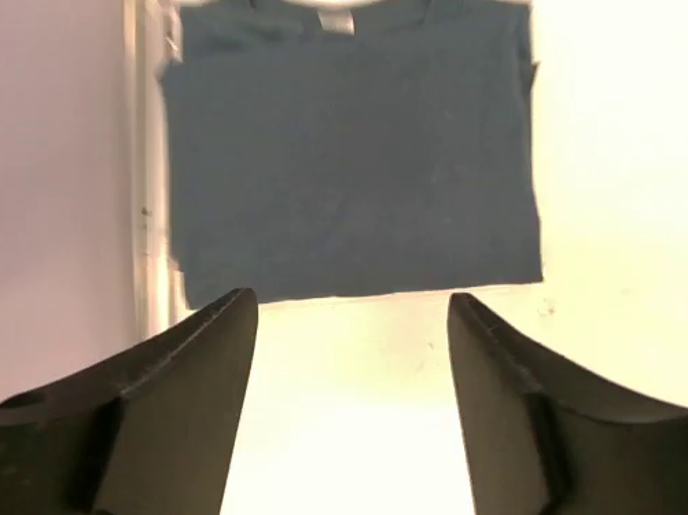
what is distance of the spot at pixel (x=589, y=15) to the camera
0.414 m
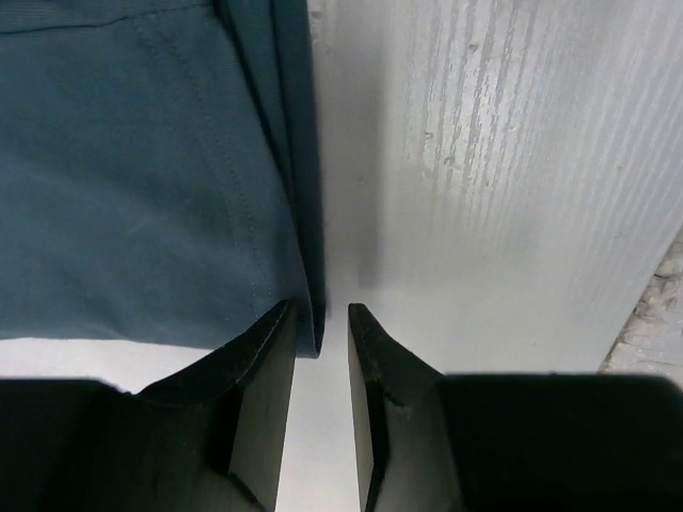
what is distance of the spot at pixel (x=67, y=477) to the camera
0.032 m
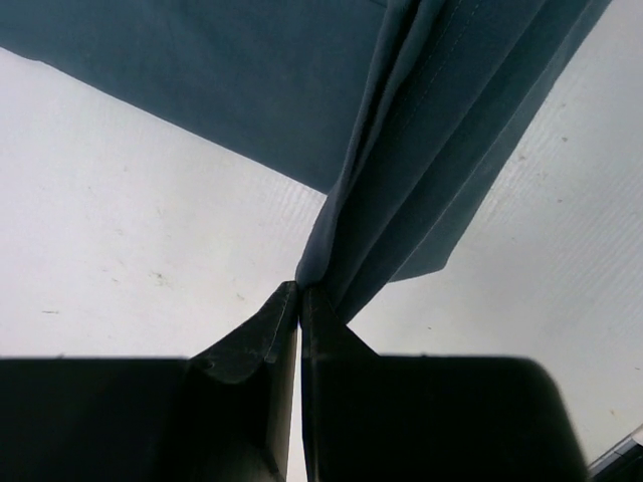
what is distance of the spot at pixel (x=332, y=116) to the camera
0.248 m
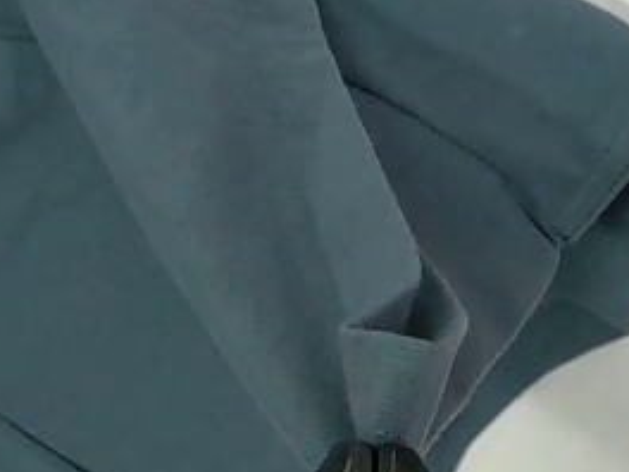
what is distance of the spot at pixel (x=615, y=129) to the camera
0.295 m
